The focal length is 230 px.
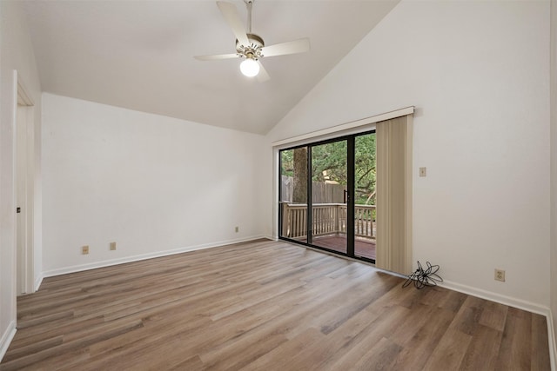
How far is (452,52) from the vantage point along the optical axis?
102 inches

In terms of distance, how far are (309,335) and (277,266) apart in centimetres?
155

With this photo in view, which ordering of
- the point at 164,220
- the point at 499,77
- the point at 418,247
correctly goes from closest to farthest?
the point at 499,77
the point at 418,247
the point at 164,220

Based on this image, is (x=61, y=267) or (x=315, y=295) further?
(x=61, y=267)

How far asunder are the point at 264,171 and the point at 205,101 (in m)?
2.01

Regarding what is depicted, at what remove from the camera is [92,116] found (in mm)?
3219

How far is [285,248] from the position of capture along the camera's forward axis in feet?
13.8

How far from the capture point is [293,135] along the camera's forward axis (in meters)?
4.48

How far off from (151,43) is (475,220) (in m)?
4.13

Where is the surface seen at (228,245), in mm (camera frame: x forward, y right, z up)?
(4488, -994, -1192)

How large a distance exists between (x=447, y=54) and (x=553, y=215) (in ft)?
6.42

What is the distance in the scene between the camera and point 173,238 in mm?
3908

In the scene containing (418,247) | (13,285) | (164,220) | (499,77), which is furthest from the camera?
(164,220)

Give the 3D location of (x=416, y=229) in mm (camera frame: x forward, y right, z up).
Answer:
(2824, 1724, -555)

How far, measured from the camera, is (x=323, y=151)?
4.19 metres

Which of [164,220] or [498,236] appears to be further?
[164,220]

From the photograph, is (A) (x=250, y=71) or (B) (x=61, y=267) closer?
(A) (x=250, y=71)

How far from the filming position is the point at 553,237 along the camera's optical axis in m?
1.75

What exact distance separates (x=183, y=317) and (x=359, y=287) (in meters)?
1.87

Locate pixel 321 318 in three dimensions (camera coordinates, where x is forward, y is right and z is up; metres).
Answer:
(1.99, 0.38, -1.17)

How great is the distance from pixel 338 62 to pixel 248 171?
8.86ft

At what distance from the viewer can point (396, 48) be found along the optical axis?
3031mm

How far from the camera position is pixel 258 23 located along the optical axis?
2.72 m
